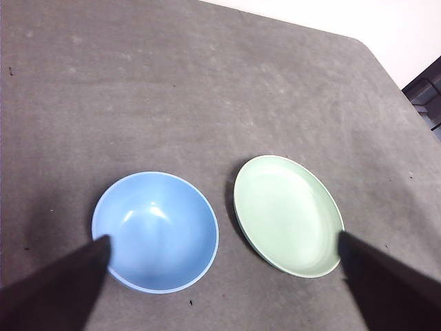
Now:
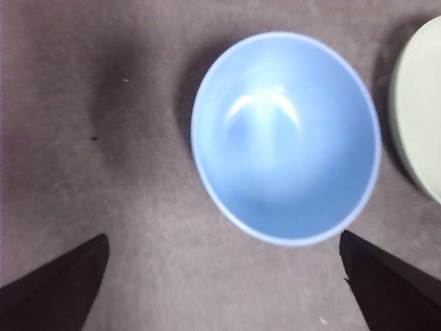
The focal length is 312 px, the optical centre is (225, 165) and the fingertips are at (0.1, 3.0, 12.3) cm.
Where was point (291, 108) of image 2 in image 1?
[165, 216]
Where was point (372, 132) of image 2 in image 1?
[214, 226]
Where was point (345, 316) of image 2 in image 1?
out of view
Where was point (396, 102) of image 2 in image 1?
[236, 209]
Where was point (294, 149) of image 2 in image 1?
[170, 241]
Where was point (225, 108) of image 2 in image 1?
[119, 219]
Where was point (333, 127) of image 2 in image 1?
[193, 224]
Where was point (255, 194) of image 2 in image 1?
[144, 270]
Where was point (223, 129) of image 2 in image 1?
[119, 231]
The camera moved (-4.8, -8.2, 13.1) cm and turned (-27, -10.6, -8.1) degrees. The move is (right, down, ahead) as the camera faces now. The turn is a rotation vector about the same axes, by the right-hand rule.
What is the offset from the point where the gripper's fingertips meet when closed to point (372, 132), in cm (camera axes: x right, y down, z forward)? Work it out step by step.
Same point in image 1: (214, 226)
Lens distortion: small
Corrected for the turn = (214, 226) rotated by (27, 10.6, 8.1) degrees = (275, 78)
Parallax in x = 275 - 372 = -97 px
Pixels from centre = 275 - 225 = 50 px
Depth = (focal length · move right - pixels from centre · move ahead) / parallax = (312 · (-4.8) - 50 · 13.1) / (-97) = (-1497.6 - 655) / (-97) = -2152.6 / (-97) = 22.2 cm
Right of the camera = (x - centre x) · depth / focal length = (372 - 225) · 22.2 / 312 = 10.5 cm
Down from the camera = (y - centre y) · depth / focal length = (132 - 165) · 22.2 / 312 = -2.3 cm
From the fingertips = (right, down, depth) - fingertips = (10.5, -2.3, 22.2) - (0.1, 3.0, 12.3) = (10.4, -5.3, 9.9) cm
Between the fingers? no
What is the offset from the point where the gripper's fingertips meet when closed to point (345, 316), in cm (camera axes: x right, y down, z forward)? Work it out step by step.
Same point in image 1: out of view, so can't triangulate
Depth by eye ≈ 26.6 cm
Right of the camera ≈ 10.1 cm
Down from the camera ≈ 12.8 cm
From the fingertips = (right, down, depth) - fingertips = (10.1, 12.8, 26.6) - (0.1, 3.0, 12.3) = (10.0, 9.8, 14.3) cm
Between the fingers? no
